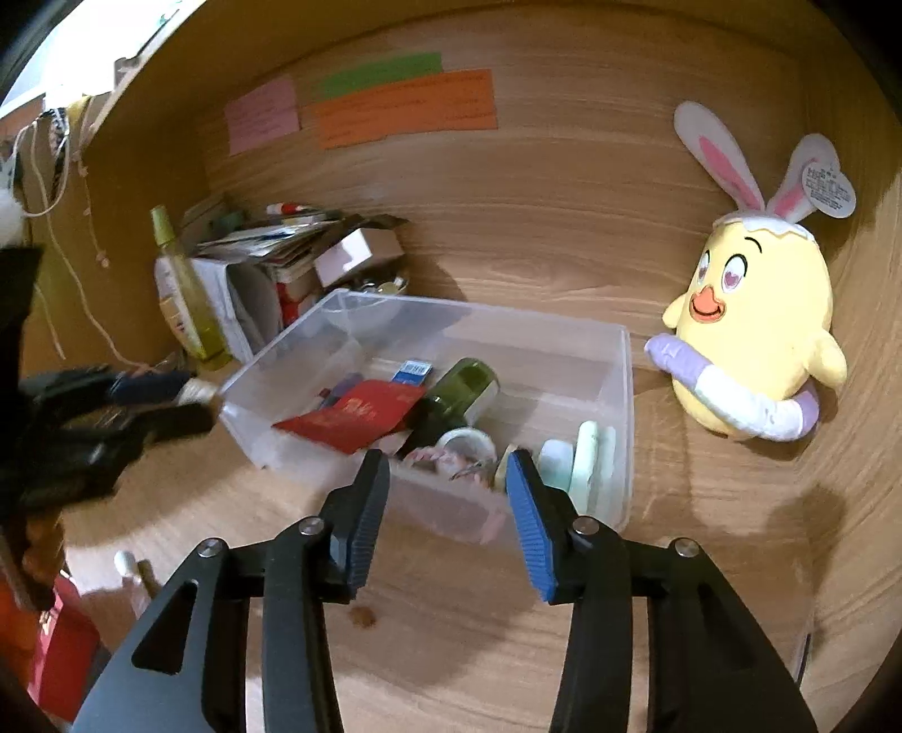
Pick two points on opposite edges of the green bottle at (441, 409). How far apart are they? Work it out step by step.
True size ~ 3.2 cm
Edge pixels: (426, 394), (459, 427)
Size in the image = sqrt((459 - 426)**2 + (427 - 394)**2) = 47 px
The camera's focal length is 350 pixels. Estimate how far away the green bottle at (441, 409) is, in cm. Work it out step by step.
Depth = focal length * true size / size in the image = 350 * 3.2 / 47 = 23.8 cm
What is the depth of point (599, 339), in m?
0.240
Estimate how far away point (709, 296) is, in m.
0.194
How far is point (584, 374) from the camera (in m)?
0.265
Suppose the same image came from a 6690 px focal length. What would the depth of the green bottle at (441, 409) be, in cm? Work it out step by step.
Depth = focal length * true size / size in the image = 6690 * 3.2 / 47 = 455.5 cm
